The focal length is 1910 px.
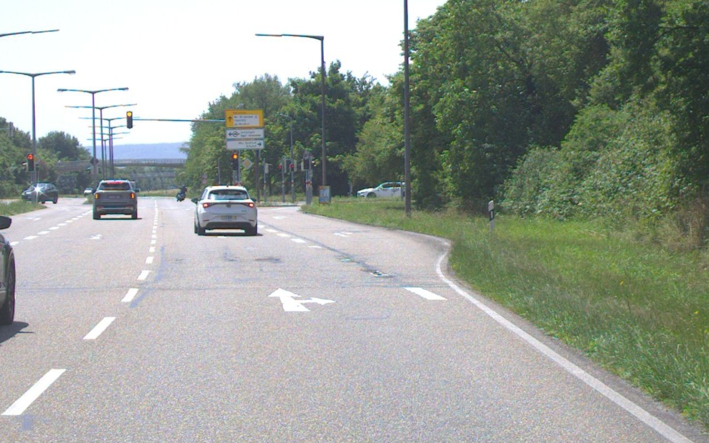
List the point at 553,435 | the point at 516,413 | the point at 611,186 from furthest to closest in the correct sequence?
the point at 611,186 > the point at 516,413 > the point at 553,435

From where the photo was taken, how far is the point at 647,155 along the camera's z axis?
51.6 m

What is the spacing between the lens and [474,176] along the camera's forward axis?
256ft

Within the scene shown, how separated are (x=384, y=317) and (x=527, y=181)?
5282 cm

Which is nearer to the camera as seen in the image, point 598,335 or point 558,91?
point 598,335

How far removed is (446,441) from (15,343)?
7.54 metres

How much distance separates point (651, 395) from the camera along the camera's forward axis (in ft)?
43.4

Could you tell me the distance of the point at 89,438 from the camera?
11238mm

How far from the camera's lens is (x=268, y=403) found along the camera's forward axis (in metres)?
12.9

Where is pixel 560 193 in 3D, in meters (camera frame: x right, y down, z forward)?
(6.90, -0.92, 63.83)

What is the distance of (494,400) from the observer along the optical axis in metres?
13.1

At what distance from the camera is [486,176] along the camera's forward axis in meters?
77.9

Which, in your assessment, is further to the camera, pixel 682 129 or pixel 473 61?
pixel 473 61

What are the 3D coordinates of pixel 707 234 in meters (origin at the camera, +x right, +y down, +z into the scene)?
(7.34, 0.26, 39.80)

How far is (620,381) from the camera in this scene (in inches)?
558

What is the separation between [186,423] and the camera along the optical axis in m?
11.9

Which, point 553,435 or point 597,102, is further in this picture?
point 597,102

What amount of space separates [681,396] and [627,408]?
0.41 meters

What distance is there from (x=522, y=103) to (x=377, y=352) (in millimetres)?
59119

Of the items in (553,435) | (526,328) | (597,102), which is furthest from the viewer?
(597,102)

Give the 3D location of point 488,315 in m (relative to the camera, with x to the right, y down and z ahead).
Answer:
(1.49, 1.03, 21.10)

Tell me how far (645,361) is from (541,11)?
62383 mm

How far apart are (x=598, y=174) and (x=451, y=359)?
4453 cm
